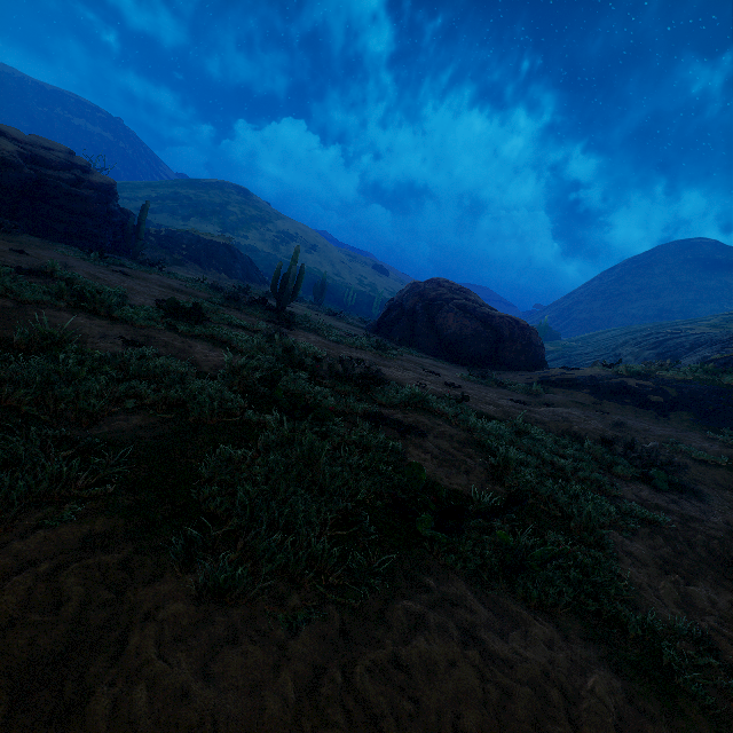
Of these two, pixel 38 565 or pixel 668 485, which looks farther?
pixel 668 485

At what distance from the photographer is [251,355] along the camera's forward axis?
690 centimetres

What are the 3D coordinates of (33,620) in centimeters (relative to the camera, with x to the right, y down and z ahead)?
(-132, 101, 145)

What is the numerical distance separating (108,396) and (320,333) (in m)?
10.5

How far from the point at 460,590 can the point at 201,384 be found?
338 centimetres

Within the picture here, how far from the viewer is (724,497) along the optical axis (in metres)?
7.11

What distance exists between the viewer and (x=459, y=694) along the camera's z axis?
1.69 metres

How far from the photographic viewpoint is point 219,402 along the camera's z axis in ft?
13.7

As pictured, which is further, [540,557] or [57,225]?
[57,225]

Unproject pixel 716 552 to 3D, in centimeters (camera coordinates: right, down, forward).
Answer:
(431, 230, 452)

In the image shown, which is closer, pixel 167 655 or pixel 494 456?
pixel 167 655

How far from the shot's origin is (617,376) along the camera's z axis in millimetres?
15258

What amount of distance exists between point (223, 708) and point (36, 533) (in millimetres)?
1289

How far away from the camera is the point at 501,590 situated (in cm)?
249

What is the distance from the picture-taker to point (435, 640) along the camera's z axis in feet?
6.32

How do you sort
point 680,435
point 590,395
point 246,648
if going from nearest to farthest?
point 246,648
point 680,435
point 590,395

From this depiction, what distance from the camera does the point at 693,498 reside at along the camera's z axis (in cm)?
659

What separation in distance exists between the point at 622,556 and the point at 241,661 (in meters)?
3.70

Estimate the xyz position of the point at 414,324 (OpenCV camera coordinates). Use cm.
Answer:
(288, -253, 2217)

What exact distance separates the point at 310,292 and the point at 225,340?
177 feet

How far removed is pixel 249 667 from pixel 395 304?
913 inches

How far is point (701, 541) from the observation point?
4.71m

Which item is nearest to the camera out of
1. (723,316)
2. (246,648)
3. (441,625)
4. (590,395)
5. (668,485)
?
(246,648)
